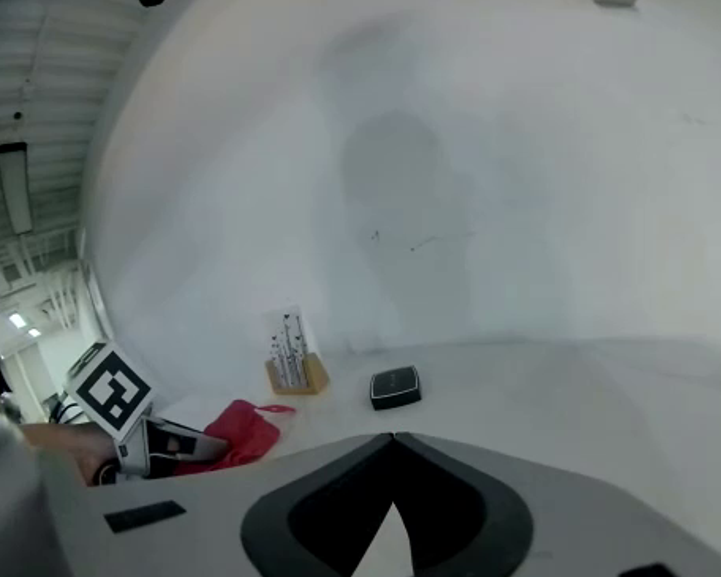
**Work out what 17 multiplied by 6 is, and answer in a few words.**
It is 102.

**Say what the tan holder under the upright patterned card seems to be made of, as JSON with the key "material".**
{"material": "wood"}

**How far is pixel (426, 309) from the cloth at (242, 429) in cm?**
32

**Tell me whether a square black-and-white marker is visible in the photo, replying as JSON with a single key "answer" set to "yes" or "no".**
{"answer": "yes"}

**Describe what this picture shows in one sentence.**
A gripper points toward a white surface and wall, with a small dark box, a patterned card in a tan holder, some red fabric, and a person's arm beside a device bearing a black-and-white marker.

